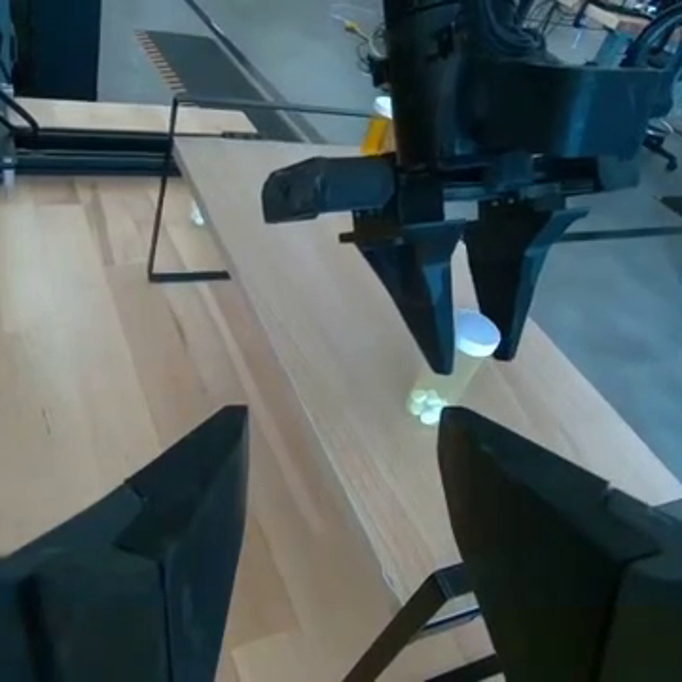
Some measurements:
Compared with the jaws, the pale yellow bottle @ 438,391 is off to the right.
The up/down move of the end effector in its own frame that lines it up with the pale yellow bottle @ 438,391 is 83 mm down.
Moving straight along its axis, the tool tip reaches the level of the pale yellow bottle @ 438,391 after 194 mm.
